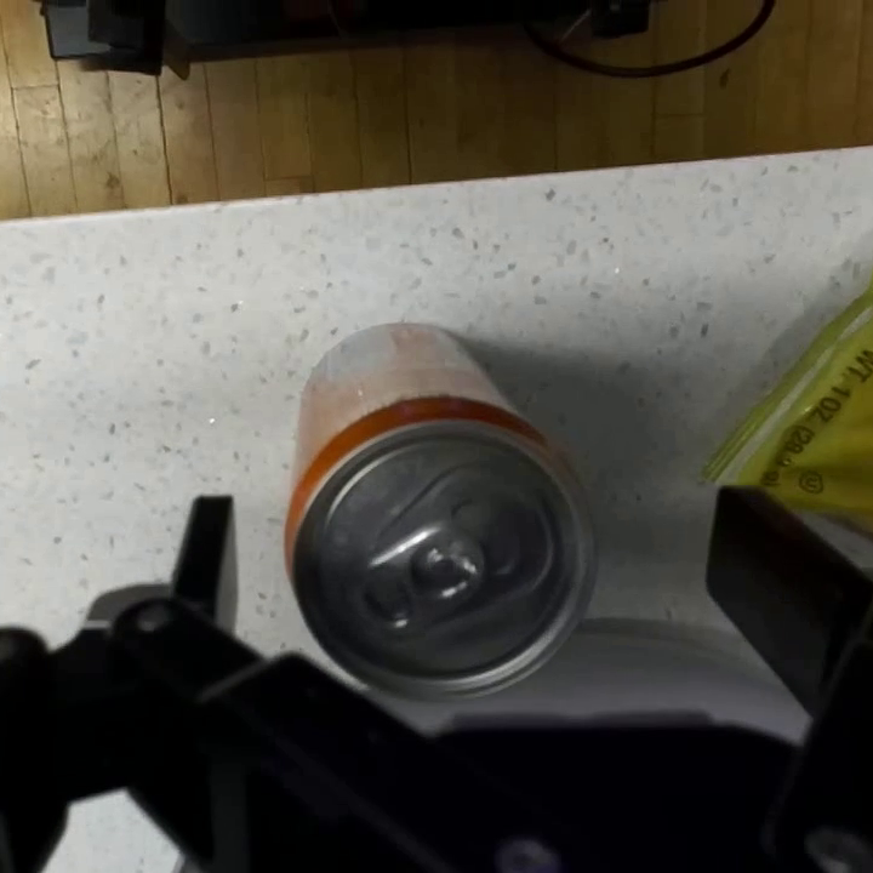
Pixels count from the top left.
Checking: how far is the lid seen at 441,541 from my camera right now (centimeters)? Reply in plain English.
The distance from the camera to the lid seen at 441,541 is 16.2 cm.
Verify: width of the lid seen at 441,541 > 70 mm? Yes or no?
No
